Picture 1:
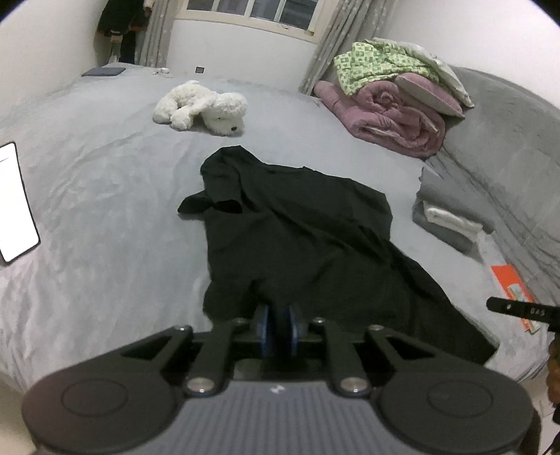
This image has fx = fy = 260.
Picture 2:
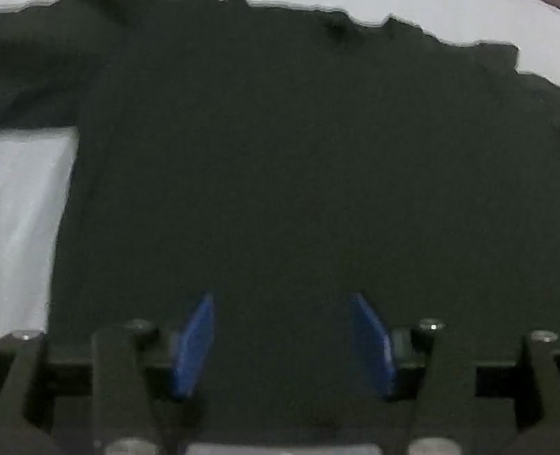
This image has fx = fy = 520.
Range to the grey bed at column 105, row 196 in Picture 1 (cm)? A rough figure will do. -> 36 centimetres
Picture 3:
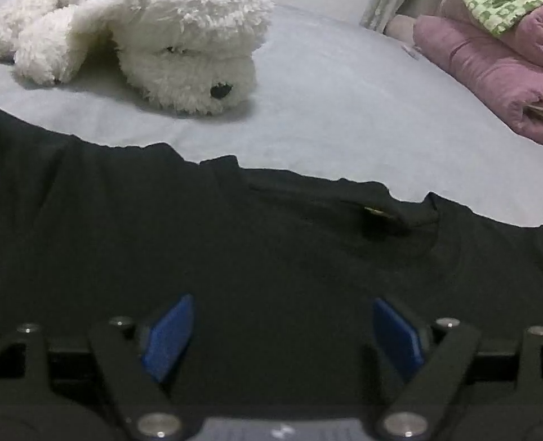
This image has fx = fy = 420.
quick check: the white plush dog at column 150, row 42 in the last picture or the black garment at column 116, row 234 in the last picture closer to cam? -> The black garment
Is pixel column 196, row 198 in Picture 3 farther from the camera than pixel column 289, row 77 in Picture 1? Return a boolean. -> False
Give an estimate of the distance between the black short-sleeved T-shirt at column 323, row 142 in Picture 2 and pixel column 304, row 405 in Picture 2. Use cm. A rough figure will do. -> 17 centimetres
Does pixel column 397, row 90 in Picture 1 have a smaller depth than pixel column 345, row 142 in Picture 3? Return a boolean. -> False
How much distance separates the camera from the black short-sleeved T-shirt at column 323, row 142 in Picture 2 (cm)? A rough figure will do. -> 31 centimetres
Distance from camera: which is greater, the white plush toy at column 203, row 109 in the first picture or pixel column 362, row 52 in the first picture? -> Pixel column 362, row 52 in the first picture
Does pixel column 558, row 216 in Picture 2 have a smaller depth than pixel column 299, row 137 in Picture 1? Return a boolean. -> True
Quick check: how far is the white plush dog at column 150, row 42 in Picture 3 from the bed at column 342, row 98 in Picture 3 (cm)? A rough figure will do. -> 24 centimetres
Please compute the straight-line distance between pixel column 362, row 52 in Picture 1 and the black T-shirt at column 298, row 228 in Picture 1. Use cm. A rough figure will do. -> 119 centimetres
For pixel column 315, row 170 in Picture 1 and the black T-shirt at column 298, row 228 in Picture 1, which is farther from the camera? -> Pixel column 315, row 170 in Picture 1
